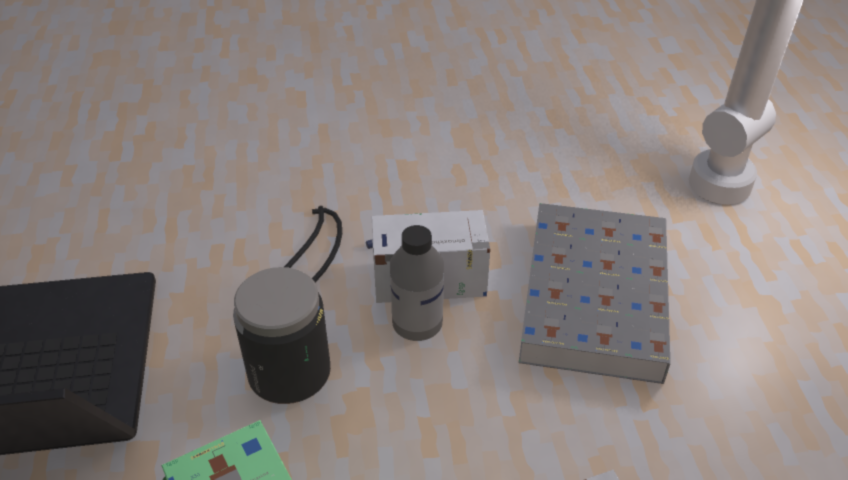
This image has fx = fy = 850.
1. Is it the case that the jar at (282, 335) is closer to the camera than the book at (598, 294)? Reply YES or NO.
YES.
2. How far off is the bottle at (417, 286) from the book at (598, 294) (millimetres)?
203 millimeters.
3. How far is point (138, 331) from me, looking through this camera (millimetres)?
906 millimeters.
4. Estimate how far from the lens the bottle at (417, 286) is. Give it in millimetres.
853 millimeters.
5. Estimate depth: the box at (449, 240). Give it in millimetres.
915 millimeters.
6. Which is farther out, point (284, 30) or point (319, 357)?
Point (284, 30).
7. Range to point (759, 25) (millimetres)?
920 millimeters.
